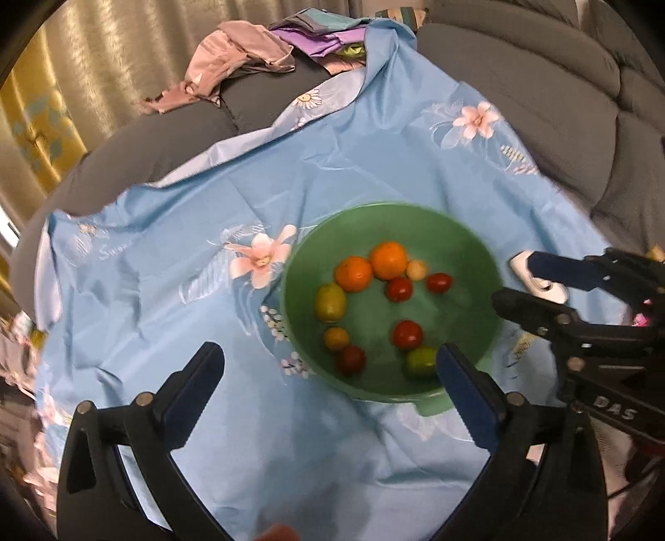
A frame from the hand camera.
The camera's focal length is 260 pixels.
### Let me know the depth of the point at (343,182). No need to be exact. Tell me briefly.
It's roughly 42 centimetres from the lens.

### Depth of the point at (482,126) minus depth of the point at (548,246)? No need to be exact. Tell me briefly.
Around 14 centimetres deeper.

### Distance of the point at (209,150) relative to the point at (181,235)? No need to be exact. Tell me briefly.
approx 20 centimetres

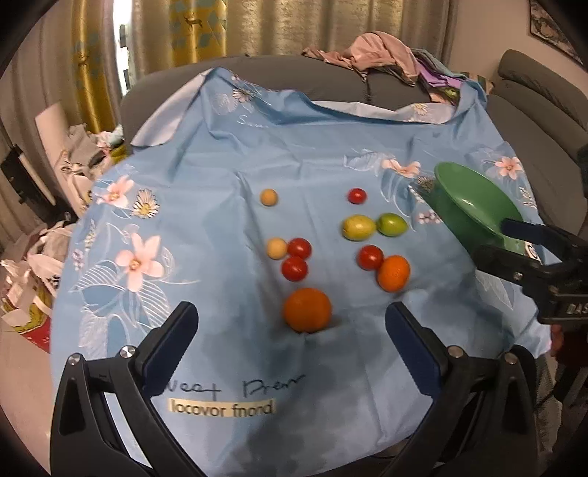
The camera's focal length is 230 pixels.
### Let me know the depth of the point at (223,141). No need to be exact. Tell me briefly.
It's roughly 46 centimetres from the lens.

### Depth of the point at (322,156) minus depth of the point at (212,373)? No need to be exact. Tell me briefly.
Around 22 centimetres deeper.

### Distance of the point at (108,294) relative to the point at (387,111)? No need to be exact. Tell me briefly.
approx 79 centimetres

